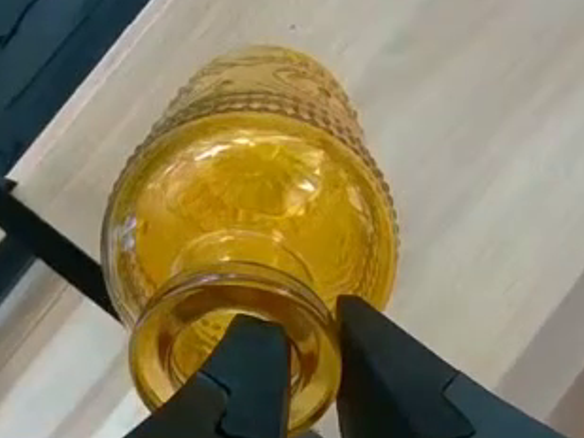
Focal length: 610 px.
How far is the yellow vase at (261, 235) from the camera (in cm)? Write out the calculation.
Physical size ≈ 5.9 cm
Edge pixels: (109, 207), (395, 261)
Size in pixels = √((395 - 109)² + (261 - 207)²) = 291 px
Depth = focal length × physical size / size in pixels = 610 × 5.9 / 291 = 12.4 cm
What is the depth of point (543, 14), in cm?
24.5
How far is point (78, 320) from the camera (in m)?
0.377
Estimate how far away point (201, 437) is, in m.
0.061
